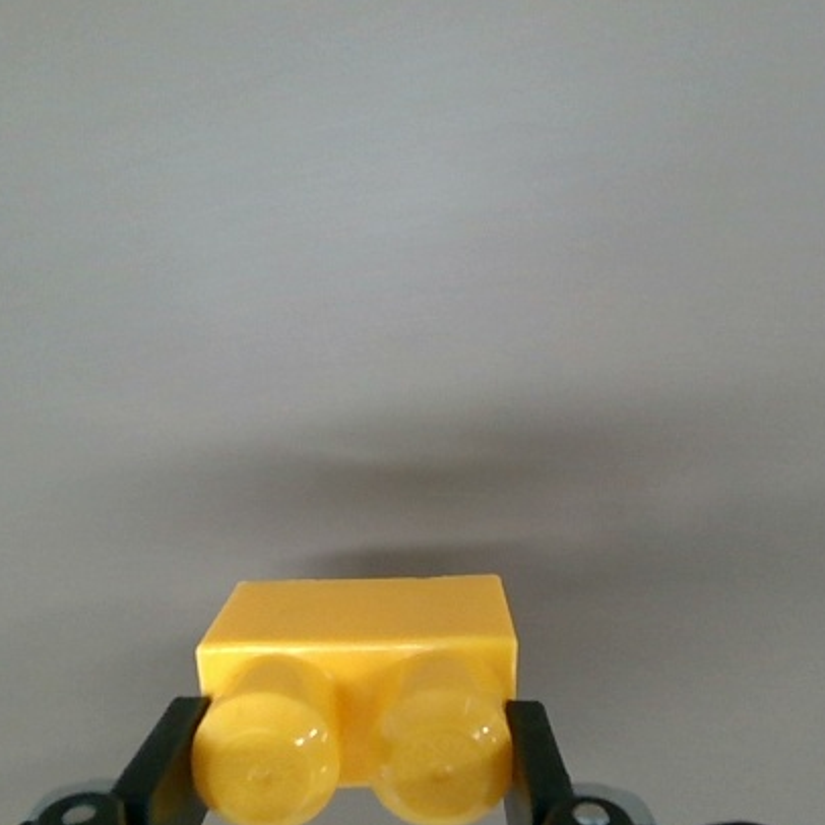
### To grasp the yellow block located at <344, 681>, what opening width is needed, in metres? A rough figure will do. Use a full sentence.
The physical width of the yellow block located at <344, 681> comes out to 0.05 metres.

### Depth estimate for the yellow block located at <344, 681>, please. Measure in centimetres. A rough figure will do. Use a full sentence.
The distance from the camera to the yellow block located at <344, 681> is 16 centimetres.

